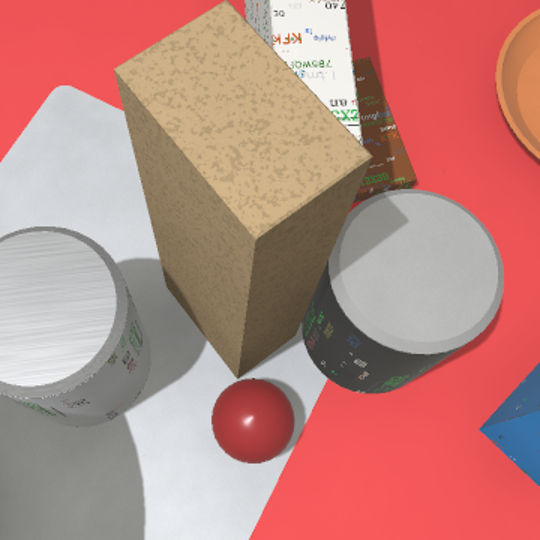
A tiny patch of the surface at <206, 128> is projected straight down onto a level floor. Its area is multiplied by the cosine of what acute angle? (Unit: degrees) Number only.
0
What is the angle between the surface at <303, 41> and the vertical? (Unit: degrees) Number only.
90
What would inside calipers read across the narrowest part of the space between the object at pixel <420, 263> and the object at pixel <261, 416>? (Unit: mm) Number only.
27
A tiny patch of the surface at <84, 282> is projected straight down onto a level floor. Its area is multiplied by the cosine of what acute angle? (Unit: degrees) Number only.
0
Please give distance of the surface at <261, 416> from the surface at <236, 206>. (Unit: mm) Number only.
172
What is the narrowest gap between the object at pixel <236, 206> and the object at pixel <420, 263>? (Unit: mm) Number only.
3
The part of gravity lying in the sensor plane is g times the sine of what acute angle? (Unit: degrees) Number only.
20
